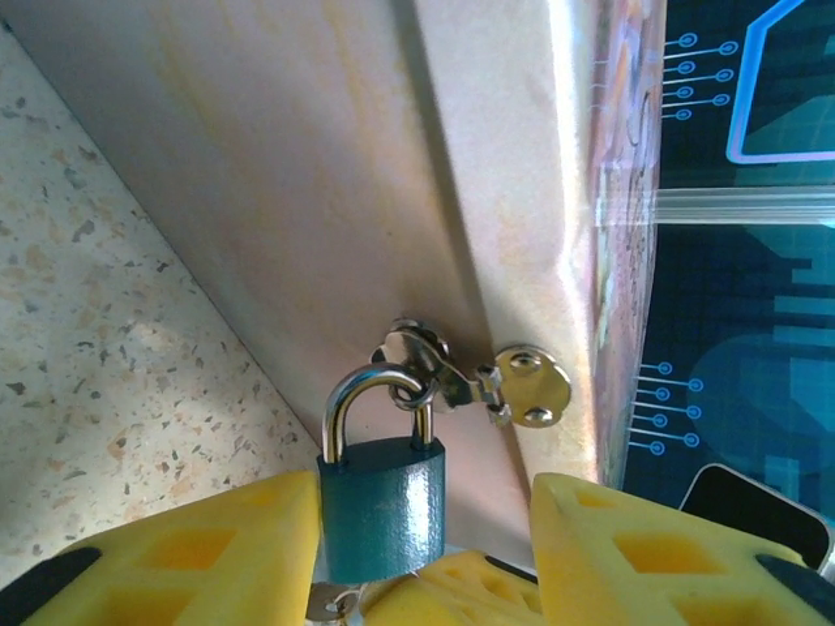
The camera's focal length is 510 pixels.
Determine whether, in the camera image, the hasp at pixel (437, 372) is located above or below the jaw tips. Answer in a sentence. The hasp at pixel (437, 372) appears above the jaw tips in the camera image.
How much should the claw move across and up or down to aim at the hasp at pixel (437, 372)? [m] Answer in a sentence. 0.002m right and 0.021m up should do it.
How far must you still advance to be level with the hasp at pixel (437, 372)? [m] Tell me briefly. 0.010m.
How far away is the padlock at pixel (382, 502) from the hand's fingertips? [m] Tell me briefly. My estimate: 0.008m.
